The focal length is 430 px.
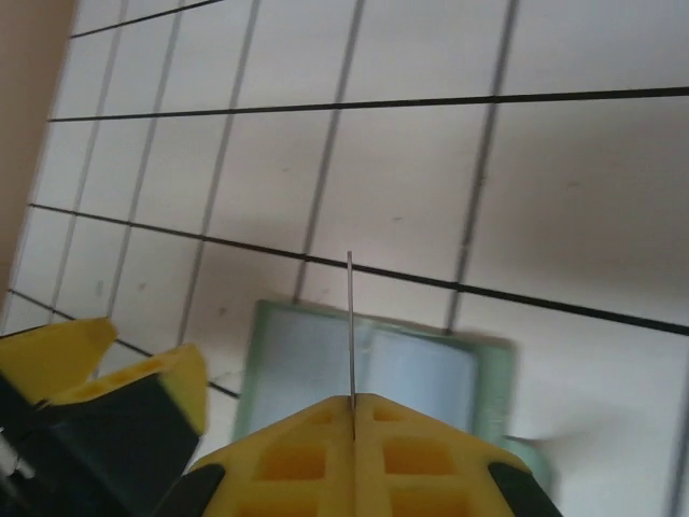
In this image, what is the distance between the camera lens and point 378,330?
0.775ft

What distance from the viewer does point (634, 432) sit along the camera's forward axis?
0.563ft

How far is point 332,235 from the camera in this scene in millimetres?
262

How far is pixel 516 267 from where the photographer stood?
20.4 cm

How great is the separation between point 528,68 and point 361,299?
0.15 meters

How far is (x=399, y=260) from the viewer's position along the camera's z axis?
0.776ft

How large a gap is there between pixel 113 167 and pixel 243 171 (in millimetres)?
176

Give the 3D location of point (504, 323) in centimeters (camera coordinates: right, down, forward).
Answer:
(7.7, 2.9, 20.3)

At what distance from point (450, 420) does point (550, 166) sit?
0.13m

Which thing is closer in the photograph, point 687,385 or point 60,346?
point 687,385

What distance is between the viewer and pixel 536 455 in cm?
18.8

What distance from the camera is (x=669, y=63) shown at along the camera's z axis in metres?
0.18

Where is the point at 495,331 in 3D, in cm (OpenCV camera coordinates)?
(7.3, 3.3, 20.5)

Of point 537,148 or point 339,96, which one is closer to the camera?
point 537,148

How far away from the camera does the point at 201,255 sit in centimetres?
32.1

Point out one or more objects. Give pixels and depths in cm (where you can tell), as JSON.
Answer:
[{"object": "card holder", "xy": [296, 361], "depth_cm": 26.3}, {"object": "credit card", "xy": [351, 322]}]

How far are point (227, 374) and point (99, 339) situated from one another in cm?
8.3

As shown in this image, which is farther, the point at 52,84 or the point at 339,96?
the point at 52,84
